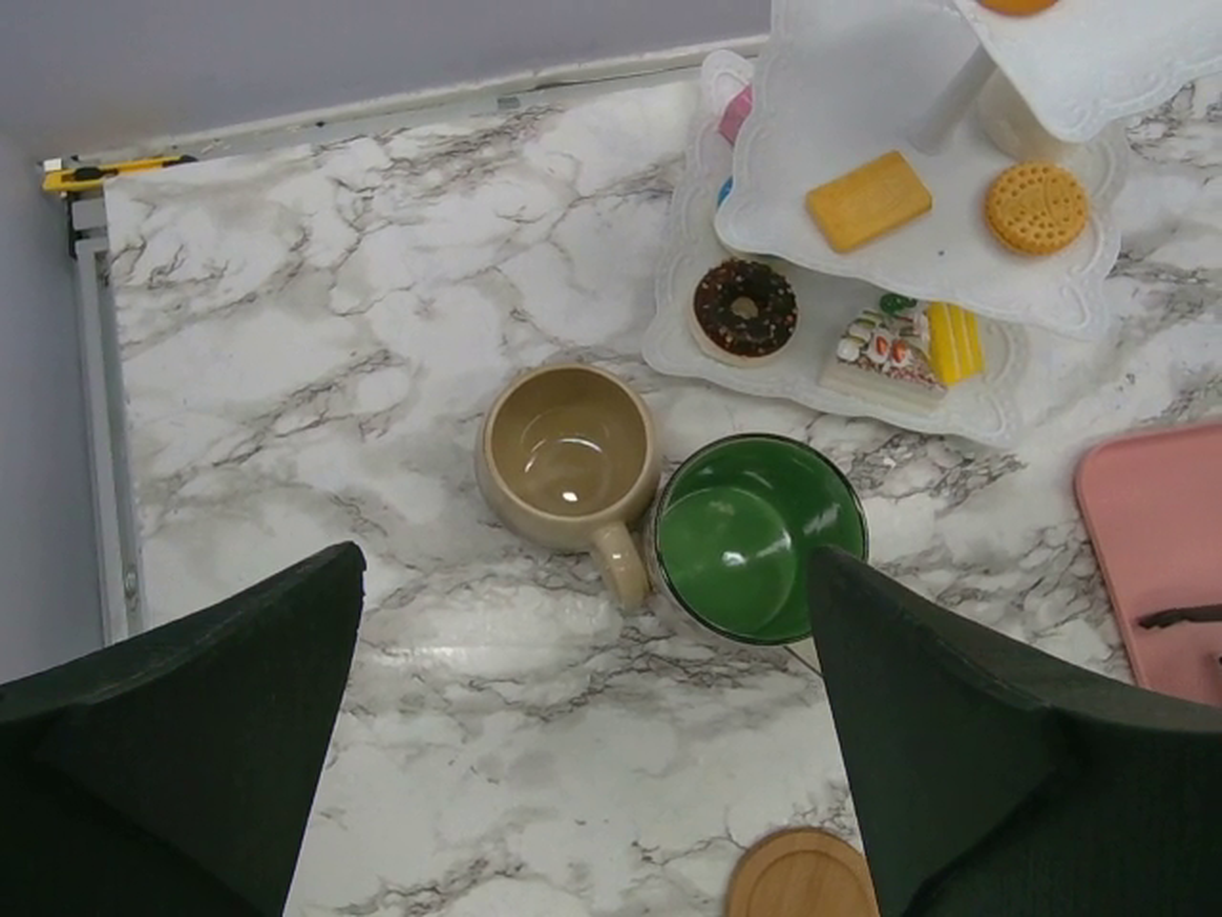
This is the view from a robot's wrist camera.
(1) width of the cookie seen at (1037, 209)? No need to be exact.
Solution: 51 mm
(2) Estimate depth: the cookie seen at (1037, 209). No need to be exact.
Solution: 368 mm
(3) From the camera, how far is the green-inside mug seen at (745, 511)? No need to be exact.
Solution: 450 mm
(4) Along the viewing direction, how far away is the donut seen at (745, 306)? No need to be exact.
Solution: 477 mm
